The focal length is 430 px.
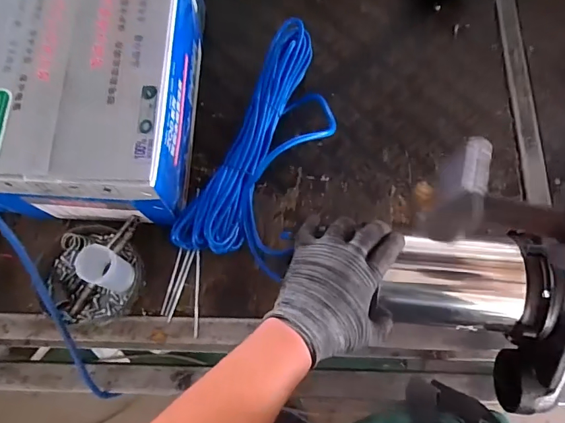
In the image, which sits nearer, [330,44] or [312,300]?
[312,300]

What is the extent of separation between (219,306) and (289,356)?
234 mm

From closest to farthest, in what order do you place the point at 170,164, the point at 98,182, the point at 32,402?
the point at 98,182 → the point at 170,164 → the point at 32,402

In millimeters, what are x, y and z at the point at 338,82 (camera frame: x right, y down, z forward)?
(93, -216, 712)

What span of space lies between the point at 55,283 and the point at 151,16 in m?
0.39

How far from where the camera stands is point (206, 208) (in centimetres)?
59.3

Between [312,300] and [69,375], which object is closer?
[312,300]

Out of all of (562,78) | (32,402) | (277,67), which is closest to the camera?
(277,67)

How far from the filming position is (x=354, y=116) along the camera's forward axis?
696mm

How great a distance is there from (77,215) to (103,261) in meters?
0.14

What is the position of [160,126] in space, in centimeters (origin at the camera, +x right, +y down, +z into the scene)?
(-14.6, -10.2, 51.0)

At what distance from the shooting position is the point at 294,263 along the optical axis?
0.47 meters

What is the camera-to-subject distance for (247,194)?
2.030 ft

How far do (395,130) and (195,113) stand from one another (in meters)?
0.32

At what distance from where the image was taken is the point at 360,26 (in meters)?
0.75

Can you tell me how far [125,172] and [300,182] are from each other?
10.55 inches

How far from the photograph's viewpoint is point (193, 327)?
596 mm

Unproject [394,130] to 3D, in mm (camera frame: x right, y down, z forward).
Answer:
(181, -132, 690)

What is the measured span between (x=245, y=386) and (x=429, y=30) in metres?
0.67

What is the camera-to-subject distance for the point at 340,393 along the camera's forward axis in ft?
2.04

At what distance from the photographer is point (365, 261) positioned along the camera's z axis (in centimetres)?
45.8

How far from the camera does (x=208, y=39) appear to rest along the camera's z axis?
73.0cm

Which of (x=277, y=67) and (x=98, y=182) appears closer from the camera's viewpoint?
(x=98, y=182)
